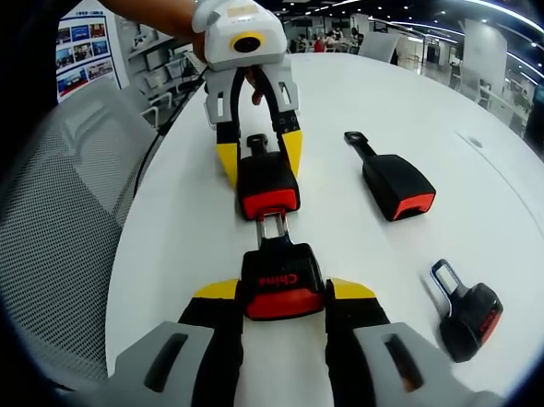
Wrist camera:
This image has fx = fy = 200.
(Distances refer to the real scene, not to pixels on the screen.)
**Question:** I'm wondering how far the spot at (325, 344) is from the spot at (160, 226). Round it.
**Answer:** 19 cm

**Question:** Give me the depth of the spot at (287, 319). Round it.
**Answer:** 11 cm

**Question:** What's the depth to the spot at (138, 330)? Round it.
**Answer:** 11 cm

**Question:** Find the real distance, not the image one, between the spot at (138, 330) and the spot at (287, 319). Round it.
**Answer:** 12 cm

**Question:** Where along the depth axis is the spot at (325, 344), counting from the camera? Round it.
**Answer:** 10 cm

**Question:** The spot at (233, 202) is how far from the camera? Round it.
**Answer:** 19 cm

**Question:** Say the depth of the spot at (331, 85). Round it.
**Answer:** 47 cm

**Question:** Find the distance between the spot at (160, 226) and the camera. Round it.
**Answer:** 18 cm

